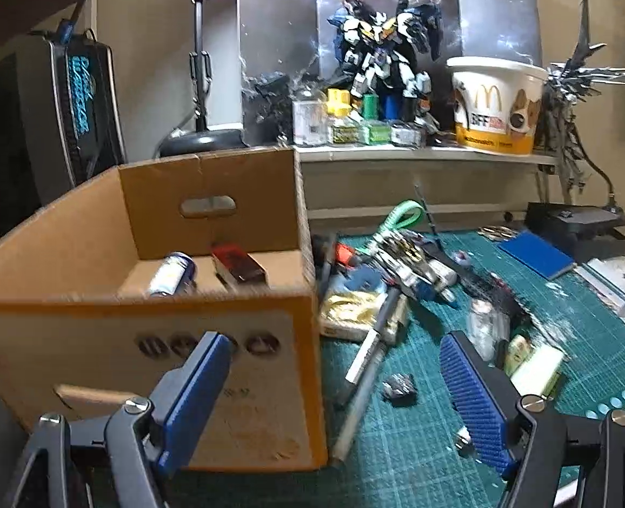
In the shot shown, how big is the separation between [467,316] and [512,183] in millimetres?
424

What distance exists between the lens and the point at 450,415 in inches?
8.91

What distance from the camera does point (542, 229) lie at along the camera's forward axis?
1.594ft

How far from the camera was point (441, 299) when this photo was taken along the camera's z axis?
366 millimetres

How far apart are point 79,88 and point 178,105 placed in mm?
229

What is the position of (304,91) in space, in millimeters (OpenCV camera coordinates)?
(-14, -236, 448)

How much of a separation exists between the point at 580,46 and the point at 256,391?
0.589 metres

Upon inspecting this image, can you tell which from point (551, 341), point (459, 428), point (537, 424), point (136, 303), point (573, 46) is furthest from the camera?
point (573, 46)

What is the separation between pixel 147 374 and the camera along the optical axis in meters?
0.139

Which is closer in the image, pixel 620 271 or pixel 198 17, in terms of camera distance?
pixel 620 271

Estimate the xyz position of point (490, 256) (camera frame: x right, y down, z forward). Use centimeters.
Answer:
(26.4, 0.4, 45.0)

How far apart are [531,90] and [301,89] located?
0.344 metres

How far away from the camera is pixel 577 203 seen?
559mm

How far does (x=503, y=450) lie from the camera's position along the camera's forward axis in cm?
5.8

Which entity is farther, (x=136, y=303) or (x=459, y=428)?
(x=459, y=428)

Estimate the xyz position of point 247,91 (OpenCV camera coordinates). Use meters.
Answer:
(-0.102, -0.244, 0.458)

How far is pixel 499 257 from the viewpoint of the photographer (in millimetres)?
445

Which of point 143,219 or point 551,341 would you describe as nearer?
point 551,341

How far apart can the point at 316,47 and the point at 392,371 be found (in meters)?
0.533

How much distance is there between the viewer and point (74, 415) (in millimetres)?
156

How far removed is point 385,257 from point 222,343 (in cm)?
28.7

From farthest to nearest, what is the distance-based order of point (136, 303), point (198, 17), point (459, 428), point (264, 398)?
point (198, 17)
point (459, 428)
point (264, 398)
point (136, 303)

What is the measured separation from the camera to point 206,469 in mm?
192
